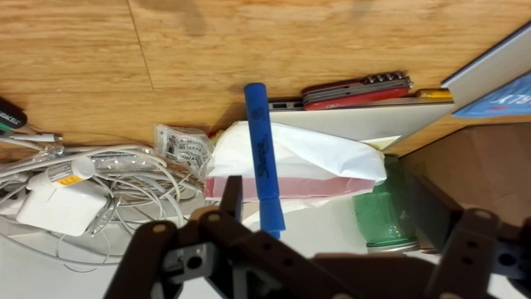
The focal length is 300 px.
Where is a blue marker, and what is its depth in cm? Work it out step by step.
Location: (262, 145)
Edges: (253, 162), (275, 159)
Size in the image = sqrt((275 - 253)**2 + (162 - 159)**2) = 22 px
Actual size ~ 1.6 cm
Distance from the camera = focal length * actual size / size in the image = 300 * 1.6 / 22 = 21.8 cm
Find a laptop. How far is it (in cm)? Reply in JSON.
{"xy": [352, 122], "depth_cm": 30.7}
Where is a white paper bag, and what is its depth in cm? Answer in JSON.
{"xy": [306, 153], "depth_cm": 32.4}
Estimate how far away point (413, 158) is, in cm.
52.2
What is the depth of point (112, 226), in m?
0.429
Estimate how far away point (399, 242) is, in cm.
51.6
